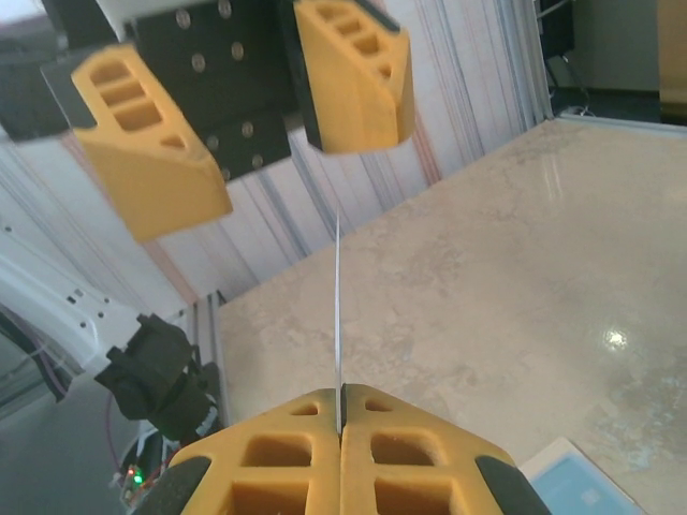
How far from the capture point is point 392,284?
58.5cm

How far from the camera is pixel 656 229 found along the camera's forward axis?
46.4 centimetres

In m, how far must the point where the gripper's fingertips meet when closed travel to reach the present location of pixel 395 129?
0.081

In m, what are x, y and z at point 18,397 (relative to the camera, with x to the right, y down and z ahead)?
(-0.602, 0.266, 0.783)

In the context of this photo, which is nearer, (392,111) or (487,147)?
(392,111)

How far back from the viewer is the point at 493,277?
1.677 feet

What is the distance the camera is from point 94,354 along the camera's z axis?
40.4 centimetres

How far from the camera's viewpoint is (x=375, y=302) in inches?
22.44

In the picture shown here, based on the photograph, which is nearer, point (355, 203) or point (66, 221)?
point (66, 221)

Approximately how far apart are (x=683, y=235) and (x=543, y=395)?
0.805ft

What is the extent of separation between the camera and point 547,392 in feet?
1.198

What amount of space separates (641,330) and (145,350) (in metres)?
0.473

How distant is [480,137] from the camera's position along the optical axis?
83.8 cm

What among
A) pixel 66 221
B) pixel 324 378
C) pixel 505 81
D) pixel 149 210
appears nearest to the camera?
pixel 149 210

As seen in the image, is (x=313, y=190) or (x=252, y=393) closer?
(x=252, y=393)

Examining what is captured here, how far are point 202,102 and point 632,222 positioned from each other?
510 millimetres

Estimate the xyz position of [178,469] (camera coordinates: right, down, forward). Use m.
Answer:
(-0.023, 0.031, 0.060)

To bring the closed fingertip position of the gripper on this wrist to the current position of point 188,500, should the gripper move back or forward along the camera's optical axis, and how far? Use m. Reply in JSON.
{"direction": "back", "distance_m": 0.040}

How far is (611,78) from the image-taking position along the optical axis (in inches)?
97.08

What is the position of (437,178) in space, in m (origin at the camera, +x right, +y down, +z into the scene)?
(0.193, -0.153, 0.846)

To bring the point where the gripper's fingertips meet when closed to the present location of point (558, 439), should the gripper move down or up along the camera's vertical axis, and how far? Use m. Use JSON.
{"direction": "down", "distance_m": 0.110}

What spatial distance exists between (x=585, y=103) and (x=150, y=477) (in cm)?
291.0

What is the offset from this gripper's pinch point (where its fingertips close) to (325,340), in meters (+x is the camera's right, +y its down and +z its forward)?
(-0.020, 0.077, 0.454)

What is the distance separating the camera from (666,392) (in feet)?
1.065

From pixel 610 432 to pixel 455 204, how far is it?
16.96 inches

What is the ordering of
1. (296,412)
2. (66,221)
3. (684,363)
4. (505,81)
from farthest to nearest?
(505,81) > (66,221) > (684,363) > (296,412)

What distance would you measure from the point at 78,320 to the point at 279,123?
0.335m
